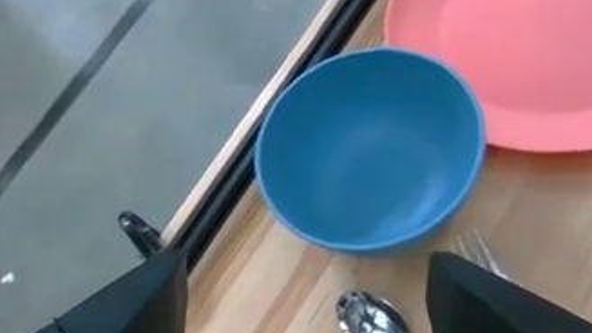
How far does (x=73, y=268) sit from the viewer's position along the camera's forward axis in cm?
154.9

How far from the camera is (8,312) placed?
5.075 feet

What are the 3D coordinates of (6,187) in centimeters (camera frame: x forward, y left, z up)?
(176.6, 90.2, -6.4)

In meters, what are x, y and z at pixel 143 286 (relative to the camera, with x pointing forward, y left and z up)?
(0.087, 0.023, -0.018)

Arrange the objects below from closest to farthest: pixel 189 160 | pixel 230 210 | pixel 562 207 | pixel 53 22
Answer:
pixel 562 207
pixel 230 210
pixel 189 160
pixel 53 22

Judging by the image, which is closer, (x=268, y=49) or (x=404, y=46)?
(x=404, y=46)

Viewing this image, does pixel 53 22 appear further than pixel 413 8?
Yes

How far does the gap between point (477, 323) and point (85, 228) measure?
1638mm

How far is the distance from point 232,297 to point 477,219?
186mm

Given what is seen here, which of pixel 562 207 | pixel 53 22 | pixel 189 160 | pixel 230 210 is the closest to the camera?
pixel 562 207

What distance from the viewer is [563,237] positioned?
0.389 metres

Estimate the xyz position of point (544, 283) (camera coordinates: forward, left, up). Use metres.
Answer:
(0.380, -0.157, -0.075)

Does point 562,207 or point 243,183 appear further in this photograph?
point 243,183

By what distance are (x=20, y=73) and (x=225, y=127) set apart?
0.896m

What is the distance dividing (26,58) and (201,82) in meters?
0.767

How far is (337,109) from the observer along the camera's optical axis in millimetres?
437

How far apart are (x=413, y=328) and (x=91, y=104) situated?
1.631 meters

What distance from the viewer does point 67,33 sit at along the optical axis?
2023 mm

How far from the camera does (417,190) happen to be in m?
0.423

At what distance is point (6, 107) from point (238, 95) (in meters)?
0.875

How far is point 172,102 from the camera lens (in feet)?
5.619

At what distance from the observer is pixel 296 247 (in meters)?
0.443

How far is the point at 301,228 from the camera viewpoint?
0.384 meters
